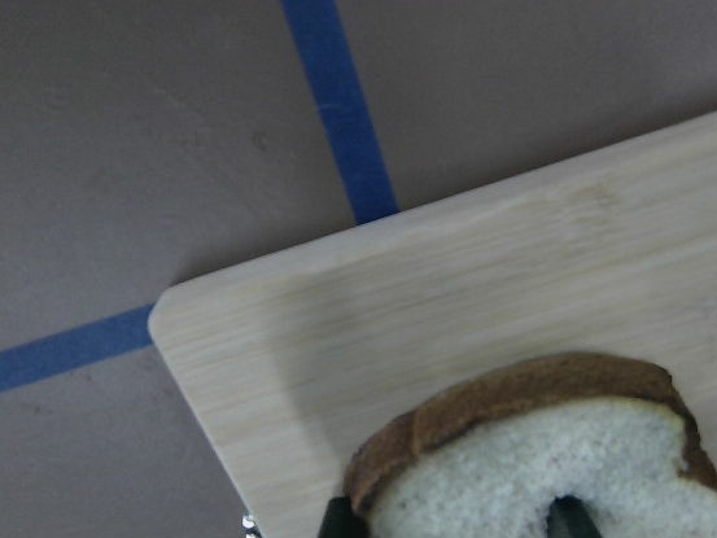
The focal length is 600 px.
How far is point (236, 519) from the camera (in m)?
0.170
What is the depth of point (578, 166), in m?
0.127
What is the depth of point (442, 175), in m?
0.133
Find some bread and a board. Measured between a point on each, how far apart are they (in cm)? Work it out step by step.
Bread: pixel (451, 486), depth: about 13.0 cm
Board: pixel (661, 246), depth: about 13.0 cm
Offset in the image plane: about 6.9 cm
Depth offset = 13.0 - 13.0 = 0.0 cm
Total distance = sqrt(offset in the image plane^2 + depth offset^2) = sqrt(6.9^2 + 0.0^2) = 6.9 cm
